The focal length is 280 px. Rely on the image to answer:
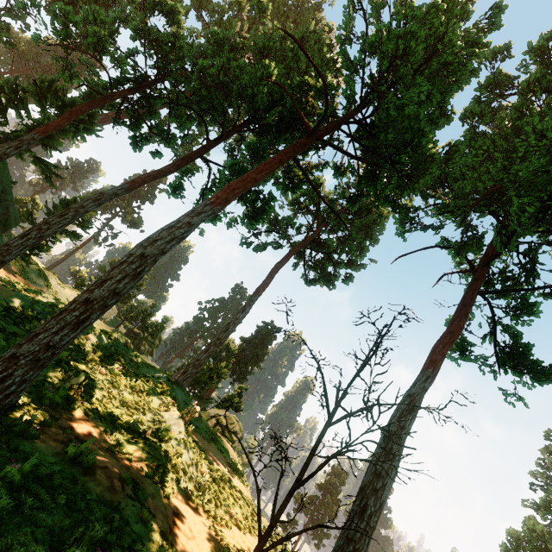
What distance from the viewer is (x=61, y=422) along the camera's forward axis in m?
7.14

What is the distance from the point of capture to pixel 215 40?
16594 mm

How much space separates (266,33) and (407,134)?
14334 millimetres

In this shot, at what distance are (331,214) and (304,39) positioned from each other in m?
13.3

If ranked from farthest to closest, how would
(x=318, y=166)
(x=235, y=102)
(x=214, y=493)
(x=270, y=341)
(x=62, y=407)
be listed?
(x=270, y=341)
(x=318, y=166)
(x=235, y=102)
(x=214, y=493)
(x=62, y=407)

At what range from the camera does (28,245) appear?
12836 mm

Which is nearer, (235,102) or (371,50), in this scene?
(371,50)

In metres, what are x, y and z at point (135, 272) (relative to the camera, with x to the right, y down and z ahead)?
(-3.90, -0.11, 7.68)

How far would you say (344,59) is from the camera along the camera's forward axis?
10508 mm

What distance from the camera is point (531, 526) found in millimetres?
27891

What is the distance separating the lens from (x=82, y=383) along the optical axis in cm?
922

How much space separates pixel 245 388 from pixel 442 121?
27.5m

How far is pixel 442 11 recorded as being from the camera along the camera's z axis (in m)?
12.0

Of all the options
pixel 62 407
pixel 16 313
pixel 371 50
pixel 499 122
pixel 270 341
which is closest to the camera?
pixel 62 407

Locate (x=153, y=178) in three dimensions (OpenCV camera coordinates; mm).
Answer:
(-7403, -5845, 16625)

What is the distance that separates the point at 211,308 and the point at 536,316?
63259 millimetres

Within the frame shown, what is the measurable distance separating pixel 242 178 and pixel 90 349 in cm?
1115

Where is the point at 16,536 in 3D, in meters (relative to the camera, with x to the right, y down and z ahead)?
(-3.45, 3.47, 3.68)

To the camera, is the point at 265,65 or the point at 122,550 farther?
the point at 265,65

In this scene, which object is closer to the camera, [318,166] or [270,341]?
[318,166]

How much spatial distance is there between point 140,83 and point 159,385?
1914 cm

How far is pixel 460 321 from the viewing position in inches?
475

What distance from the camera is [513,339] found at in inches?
484
